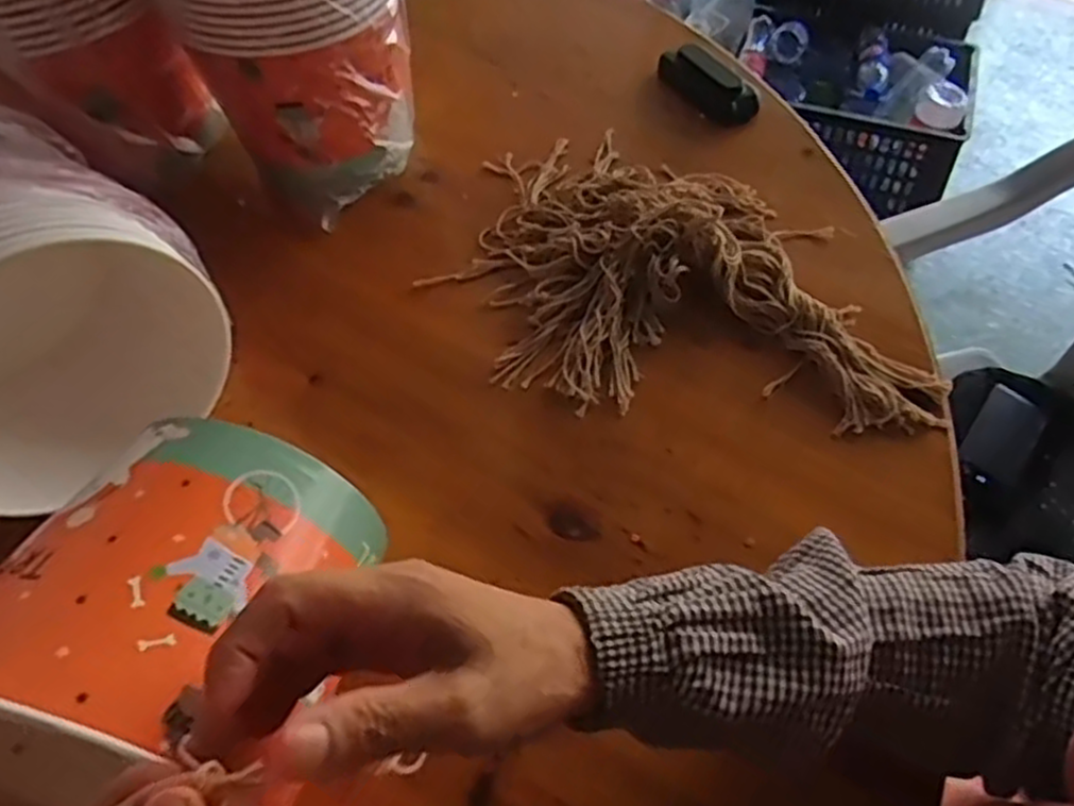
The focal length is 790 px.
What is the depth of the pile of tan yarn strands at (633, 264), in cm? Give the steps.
Opposite edges: (480, 233), (945, 402)
Actual size ≈ 36.4 cm
Apparent size = √((945 - 480)² + (402 - 233)²) = 495 px
Depth = focal length × actual size / apparent size = 790 × 36.4 / 495 = 58.1 cm
